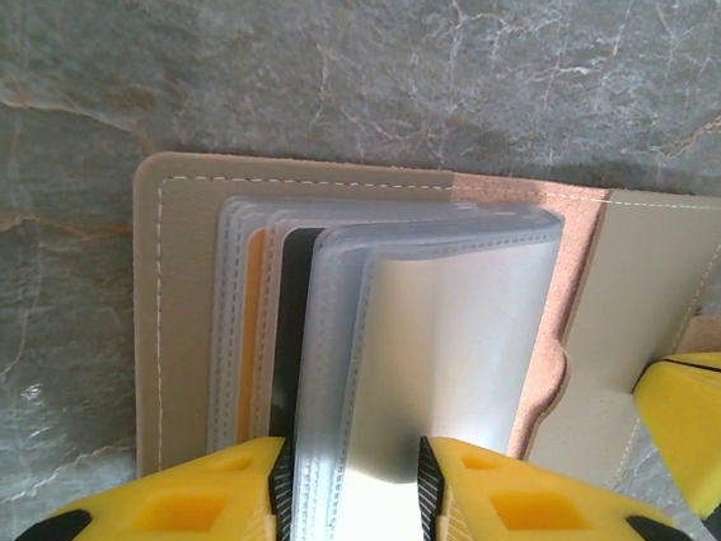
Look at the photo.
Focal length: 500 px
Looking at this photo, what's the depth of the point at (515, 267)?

99 millimetres

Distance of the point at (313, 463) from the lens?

92 millimetres

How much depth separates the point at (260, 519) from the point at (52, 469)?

23 millimetres

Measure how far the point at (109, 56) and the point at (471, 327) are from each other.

75 millimetres

